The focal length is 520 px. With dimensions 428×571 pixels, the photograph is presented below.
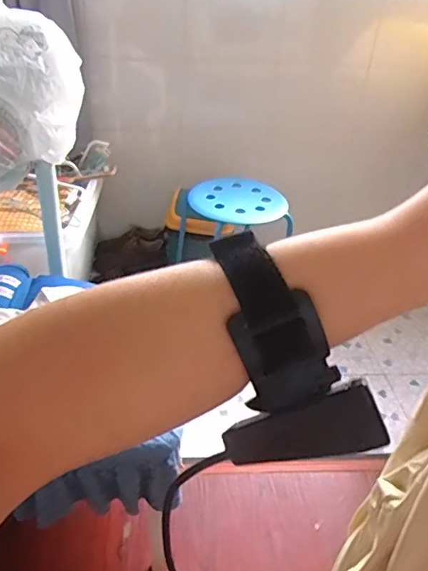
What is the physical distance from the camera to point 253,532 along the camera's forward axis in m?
1.276

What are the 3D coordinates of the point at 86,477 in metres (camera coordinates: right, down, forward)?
(-0.223, 0.332, 0.907)

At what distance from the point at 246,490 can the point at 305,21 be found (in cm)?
180.5

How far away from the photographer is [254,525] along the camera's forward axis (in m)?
1.290

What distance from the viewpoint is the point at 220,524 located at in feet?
4.186

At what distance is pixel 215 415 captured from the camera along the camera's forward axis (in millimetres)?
1554

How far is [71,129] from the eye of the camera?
3.209ft

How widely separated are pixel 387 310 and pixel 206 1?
1982mm

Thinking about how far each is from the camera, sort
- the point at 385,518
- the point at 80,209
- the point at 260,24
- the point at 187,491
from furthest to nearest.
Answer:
the point at 260,24
the point at 80,209
the point at 187,491
the point at 385,518

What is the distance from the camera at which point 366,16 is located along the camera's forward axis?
7.025 feet

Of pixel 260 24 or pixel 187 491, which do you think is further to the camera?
pixel 260 24

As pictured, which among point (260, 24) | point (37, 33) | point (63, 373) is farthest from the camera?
point (260, 24)

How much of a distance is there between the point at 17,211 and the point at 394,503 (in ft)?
4.252

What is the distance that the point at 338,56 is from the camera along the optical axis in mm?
2342

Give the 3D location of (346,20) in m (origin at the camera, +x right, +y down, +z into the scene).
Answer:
(0.549, -1.104, 2.170)

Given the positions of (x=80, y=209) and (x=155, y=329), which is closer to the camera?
(x=155, y=329)

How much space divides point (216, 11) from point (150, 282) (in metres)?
2.041

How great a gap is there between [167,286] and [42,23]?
809 millimetres

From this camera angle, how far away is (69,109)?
3.095 feet

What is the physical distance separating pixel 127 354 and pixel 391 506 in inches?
10.55

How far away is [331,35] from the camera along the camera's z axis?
7.304 ft

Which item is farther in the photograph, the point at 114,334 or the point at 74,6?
the point at 74,6

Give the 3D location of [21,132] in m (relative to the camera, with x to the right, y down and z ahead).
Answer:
(-0.341, -0.271, 0.887)
